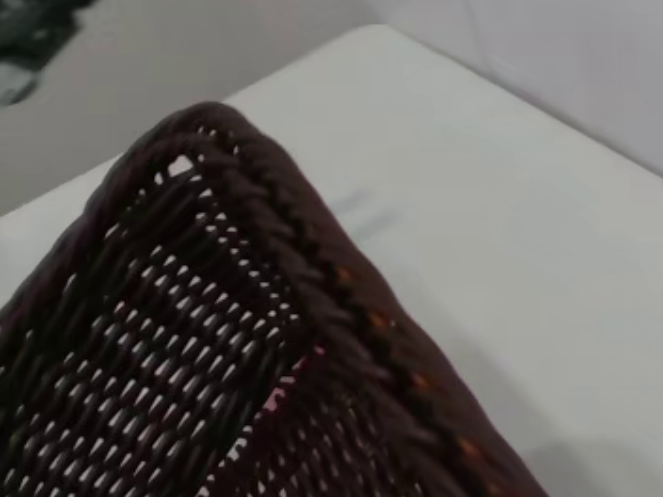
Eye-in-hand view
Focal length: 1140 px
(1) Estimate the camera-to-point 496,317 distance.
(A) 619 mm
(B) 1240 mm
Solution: A
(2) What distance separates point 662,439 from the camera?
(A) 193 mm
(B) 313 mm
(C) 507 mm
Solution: C
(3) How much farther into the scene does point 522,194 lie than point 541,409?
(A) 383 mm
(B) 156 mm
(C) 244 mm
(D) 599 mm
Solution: B
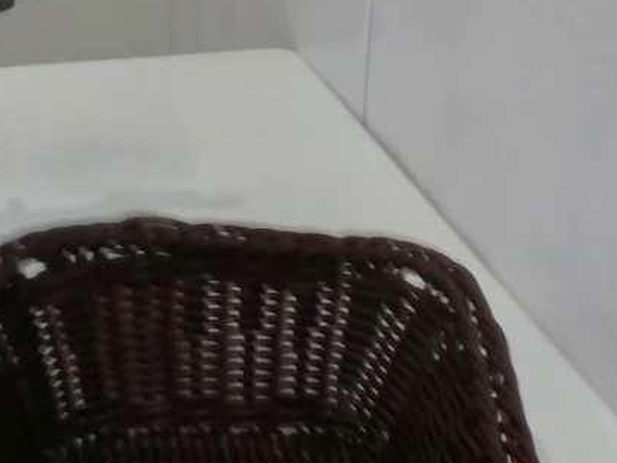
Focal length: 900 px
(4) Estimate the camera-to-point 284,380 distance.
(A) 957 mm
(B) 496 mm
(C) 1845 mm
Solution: B
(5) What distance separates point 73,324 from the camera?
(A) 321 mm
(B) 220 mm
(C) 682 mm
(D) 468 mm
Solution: D
